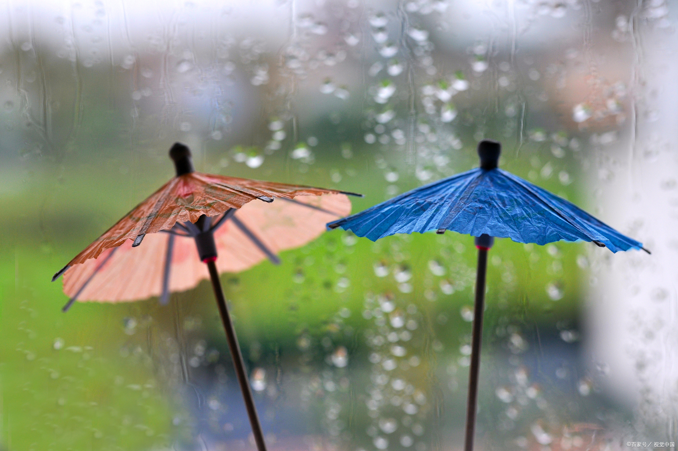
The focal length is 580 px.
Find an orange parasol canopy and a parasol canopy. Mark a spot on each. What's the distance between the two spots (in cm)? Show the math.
Orange parasol canopy: at (178, 245), depth ≈ 21.1 cm
Parasol canopy: at (485, 210), depth ≈ 14.6 cm
Offset in the image plane ≈ 9.5 cm
Depth offset = 21.1 − 14.6 = 6.5 cm
Total distance = √(offset in the image plane² + depth offset²) = √(9.5² + 6.5²) = 11.5 cm
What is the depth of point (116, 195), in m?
0.255
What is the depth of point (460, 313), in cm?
26.0
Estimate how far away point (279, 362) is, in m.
0.262
